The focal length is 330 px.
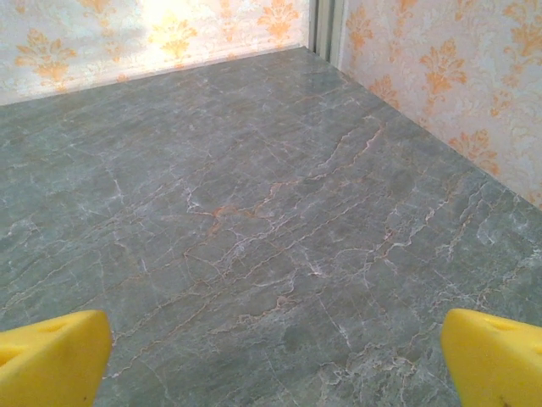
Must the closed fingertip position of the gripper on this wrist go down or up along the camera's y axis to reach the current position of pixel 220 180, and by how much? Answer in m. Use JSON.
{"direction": "up", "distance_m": 0.051}

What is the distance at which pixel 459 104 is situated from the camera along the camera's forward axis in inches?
12.59

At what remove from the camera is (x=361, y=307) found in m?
0.18

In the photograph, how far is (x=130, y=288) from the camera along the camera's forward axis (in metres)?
0.19

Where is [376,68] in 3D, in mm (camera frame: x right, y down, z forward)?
(128, -165, 412)

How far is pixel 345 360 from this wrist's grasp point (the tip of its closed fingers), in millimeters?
88

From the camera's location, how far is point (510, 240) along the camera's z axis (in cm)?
21.2

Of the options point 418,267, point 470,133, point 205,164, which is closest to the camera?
point 418,267

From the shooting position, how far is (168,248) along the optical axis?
0.21m

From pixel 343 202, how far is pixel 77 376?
0.19m

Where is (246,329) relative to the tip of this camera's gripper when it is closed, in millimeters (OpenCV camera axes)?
(-15, 33, 81)

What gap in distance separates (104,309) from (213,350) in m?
0.07

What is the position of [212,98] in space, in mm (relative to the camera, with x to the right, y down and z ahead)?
(-68, -111, 361)

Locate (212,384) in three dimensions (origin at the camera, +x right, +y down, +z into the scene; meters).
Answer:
(-0.030, 0.087, 0.156)

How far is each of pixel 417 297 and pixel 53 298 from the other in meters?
0.21

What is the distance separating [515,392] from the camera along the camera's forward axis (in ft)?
0.22

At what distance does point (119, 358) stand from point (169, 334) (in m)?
0.03

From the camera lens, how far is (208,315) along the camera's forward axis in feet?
0.59

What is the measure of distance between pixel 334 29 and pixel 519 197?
0.33 meters

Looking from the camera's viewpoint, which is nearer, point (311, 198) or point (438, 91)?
point (311, 198)

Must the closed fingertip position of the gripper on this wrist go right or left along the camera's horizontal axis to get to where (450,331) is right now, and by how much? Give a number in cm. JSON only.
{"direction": "right", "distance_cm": 4.8}

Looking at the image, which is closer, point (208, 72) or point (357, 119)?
point (357, 119)

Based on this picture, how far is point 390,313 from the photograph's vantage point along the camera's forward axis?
179 mm

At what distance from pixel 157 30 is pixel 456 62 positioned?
1.089 ft

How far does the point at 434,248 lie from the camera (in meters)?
0.21

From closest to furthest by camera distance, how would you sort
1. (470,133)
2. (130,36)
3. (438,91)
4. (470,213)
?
(470,213)
(470,133)
(438,91)
(130,36)

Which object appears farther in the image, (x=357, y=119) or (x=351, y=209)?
(x=357, y=119)
